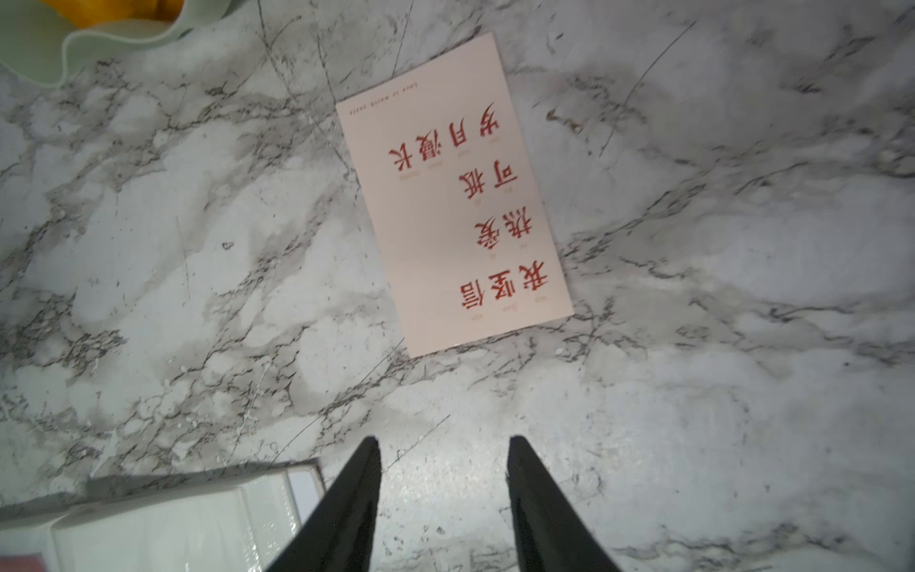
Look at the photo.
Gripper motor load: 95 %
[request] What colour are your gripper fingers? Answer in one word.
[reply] Black
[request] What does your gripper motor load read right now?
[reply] 95 %
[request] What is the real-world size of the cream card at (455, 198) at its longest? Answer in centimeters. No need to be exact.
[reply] Approximately 15 centimetres.
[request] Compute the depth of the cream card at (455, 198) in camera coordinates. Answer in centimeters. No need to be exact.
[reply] Looks like 18 centimetres.
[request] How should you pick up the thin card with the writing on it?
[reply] Lift it gently by an edge so that it doesn't bend or crease.
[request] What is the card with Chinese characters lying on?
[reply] It is lying on a marble-patterned surface.
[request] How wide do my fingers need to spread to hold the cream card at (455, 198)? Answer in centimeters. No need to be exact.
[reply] The cream card at (455, 198): about 9 centimetres.
